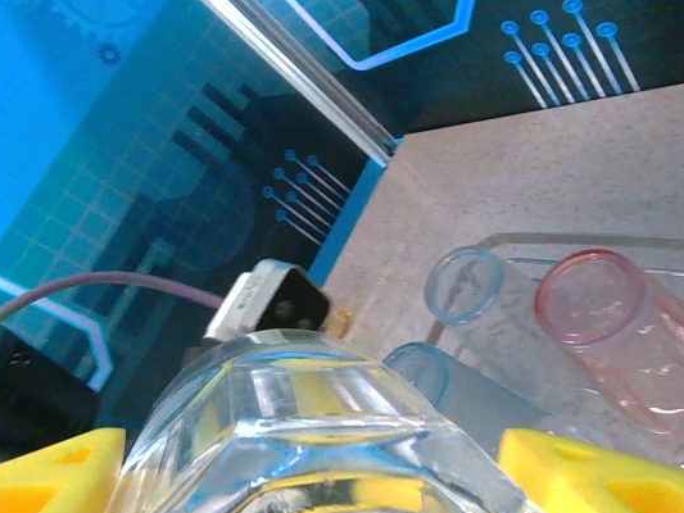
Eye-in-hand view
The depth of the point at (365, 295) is 28 inches.
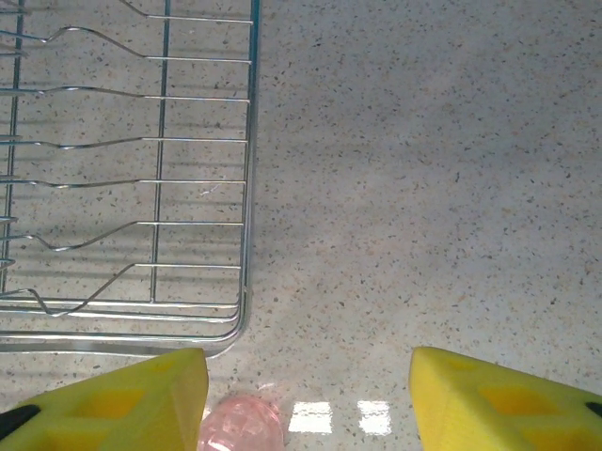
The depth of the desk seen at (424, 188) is 11 inches.
